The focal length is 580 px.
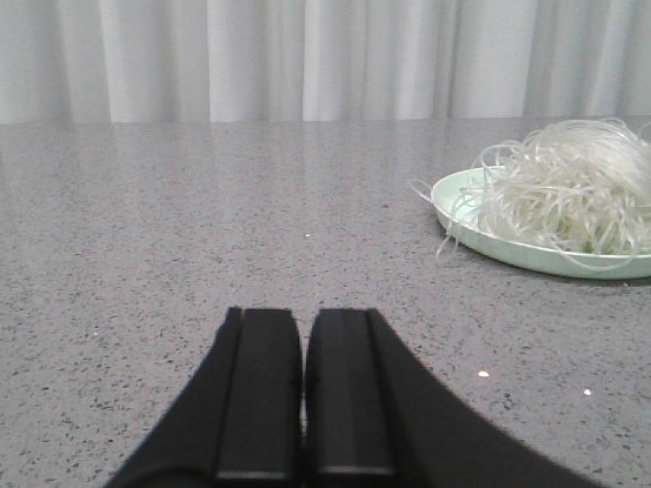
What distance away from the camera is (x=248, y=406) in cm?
8.5

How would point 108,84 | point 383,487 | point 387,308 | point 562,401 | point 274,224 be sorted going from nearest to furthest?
1. point 383,487
2. point 562,401
3. point 387,308
4. point 274,224
5. point 108,84

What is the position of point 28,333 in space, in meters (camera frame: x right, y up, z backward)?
(-0.154, -0.046, -0.300)

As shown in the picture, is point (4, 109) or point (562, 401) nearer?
point (562, 401)

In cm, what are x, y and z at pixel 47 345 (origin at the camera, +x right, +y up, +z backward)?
(-13.9, -5.1, -29.0)

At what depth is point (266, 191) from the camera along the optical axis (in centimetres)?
51.0

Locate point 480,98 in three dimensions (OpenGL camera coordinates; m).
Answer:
(0.215, 0.202, -0.800)

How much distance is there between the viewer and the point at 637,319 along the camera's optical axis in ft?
1.039

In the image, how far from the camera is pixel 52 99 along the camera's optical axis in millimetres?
761

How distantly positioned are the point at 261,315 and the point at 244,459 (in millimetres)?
39

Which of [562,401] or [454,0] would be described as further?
[454,0]

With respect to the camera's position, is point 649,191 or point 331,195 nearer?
point 649,191

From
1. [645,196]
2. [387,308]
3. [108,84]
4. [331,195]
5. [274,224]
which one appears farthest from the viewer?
[108,84]

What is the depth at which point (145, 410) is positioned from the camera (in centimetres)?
24.7

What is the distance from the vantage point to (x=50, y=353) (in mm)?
284

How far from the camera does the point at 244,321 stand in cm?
10.9

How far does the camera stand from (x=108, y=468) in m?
0.218

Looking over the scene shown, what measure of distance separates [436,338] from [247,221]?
19.6cm

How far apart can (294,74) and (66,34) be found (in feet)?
0.978

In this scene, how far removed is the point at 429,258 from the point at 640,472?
0.606ft

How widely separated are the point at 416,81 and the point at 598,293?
1.644 feet

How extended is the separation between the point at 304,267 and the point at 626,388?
7.34 inches

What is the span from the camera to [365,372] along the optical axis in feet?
0.319
